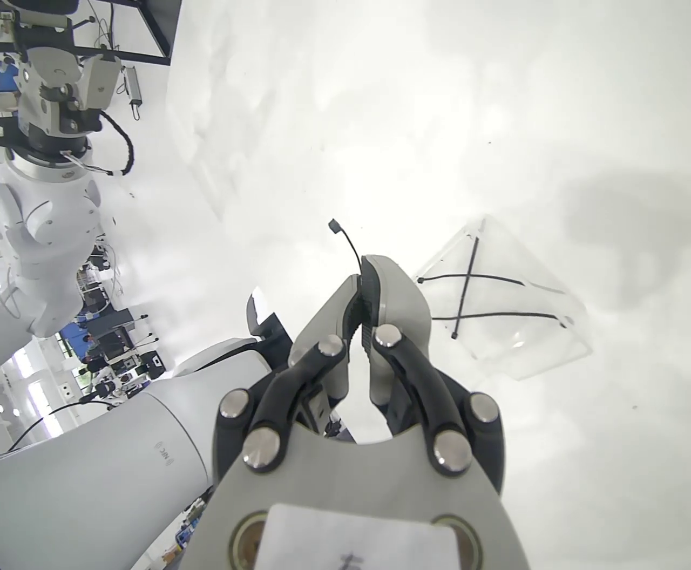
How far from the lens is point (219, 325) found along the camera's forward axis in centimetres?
216.7

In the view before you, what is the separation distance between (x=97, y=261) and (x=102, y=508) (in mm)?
4404

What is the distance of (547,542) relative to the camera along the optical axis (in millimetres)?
227

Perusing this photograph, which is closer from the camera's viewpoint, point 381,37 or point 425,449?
point 425,449

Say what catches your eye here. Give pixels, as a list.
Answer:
- black zip tie [334,226]
- clear plastic container [540,358]

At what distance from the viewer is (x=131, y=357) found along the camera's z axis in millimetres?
3216

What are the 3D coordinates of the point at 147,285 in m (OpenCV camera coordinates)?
(-2.519, 0.106, 3.030)

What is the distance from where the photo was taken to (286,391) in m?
0.072

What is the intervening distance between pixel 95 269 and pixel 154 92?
280.6cm

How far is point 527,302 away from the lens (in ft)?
0.572

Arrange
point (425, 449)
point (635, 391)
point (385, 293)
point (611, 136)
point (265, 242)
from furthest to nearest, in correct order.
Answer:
1. point (265, 242)
2. point (635, 391)
3. point (611, 136)
4. point (385, 293)
5. point (425, 449)

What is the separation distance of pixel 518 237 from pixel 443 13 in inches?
5.76

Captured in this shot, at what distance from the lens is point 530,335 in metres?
0.181

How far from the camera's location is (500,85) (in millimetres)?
144

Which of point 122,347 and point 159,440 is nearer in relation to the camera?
point 159,440

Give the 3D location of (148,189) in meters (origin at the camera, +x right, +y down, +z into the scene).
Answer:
(-1.873, -0.796, 2.236)

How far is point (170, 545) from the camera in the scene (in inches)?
179.10

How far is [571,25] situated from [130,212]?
3696mm
